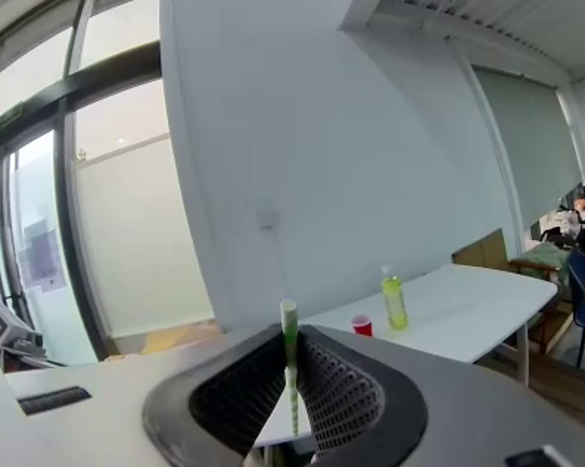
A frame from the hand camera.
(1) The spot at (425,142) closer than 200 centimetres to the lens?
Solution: yep
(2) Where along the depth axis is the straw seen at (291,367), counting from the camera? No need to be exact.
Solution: It's 11 centimetres away.
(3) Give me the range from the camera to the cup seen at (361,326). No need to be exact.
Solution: Approximately 66 centimetres.
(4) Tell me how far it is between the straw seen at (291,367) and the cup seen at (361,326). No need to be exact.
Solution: That's roughly 64 centimetres.
